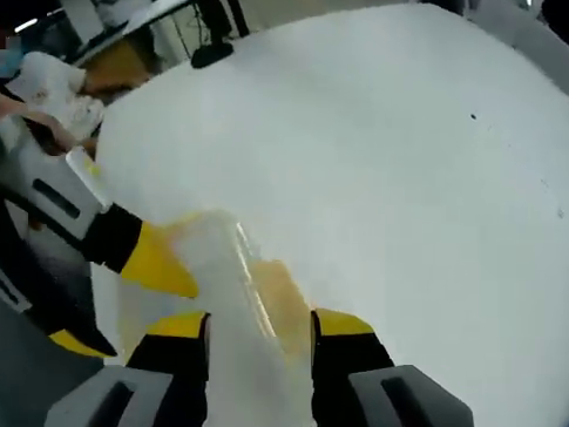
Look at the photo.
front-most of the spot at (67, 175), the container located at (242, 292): The spot at (67, 175)
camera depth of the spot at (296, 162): 28.7 cm
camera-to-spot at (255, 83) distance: 38.3 cm
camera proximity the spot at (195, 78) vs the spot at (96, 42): The spot at (195, 78)
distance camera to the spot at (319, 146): 29.5 cm
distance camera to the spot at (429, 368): 16.3 cm
